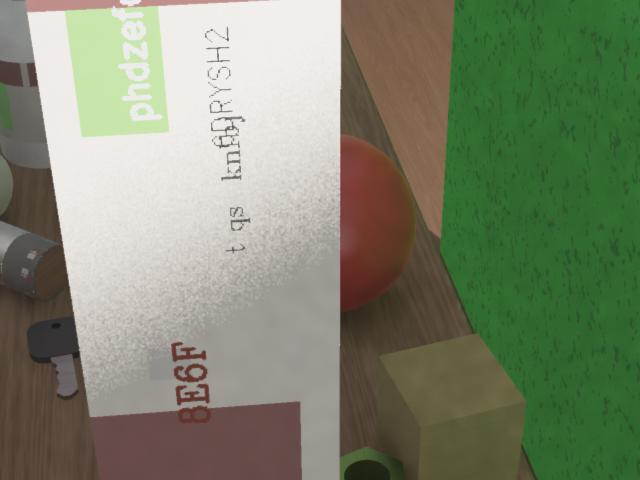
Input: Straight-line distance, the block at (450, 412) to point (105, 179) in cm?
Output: I get 22.8 centimetres.
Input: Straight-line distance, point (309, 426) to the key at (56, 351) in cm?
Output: I get 26.9 centimetres.
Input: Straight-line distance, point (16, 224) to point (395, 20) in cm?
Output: I get 182.5 centimetres.
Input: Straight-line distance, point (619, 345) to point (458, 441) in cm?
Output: I get 67.3 centimetres.
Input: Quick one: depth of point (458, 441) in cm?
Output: Looks like 42.2 centimetres.
